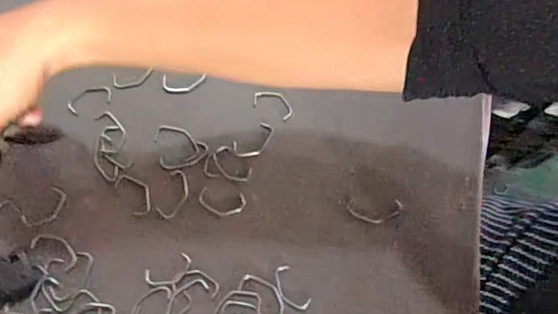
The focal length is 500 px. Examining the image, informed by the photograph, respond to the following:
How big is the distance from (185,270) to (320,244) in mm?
99

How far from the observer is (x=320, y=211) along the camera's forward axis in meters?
0.38

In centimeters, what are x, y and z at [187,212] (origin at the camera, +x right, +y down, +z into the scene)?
(-6.8, 4.1, 36.9)

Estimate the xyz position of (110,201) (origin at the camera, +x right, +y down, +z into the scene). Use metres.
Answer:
(-0.124, 0.033, 0.367)

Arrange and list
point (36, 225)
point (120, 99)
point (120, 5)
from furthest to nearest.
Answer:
point (120, 99), point (36, 225), point (120, 5)

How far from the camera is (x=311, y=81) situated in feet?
1.04

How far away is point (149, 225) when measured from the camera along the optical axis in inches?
14.29

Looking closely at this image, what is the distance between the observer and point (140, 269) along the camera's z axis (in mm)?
352

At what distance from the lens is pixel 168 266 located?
1.162 ft

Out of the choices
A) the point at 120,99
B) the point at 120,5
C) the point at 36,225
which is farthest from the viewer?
the point at 120,99

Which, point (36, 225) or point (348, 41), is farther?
point (36, 225)

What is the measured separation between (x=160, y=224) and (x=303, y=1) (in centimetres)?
18.5

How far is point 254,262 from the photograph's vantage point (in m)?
0.36

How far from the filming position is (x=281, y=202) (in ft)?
1.25

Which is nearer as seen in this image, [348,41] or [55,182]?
[348,41]

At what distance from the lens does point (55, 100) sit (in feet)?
1.29

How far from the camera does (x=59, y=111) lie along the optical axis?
0.39 metres

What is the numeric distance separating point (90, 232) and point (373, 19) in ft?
0.79

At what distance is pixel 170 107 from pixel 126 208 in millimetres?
87

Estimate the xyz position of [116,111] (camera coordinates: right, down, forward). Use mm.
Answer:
(-128, -36, 393)

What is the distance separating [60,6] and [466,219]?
310mm

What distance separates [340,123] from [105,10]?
19.7cm

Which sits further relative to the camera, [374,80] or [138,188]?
[138,188]
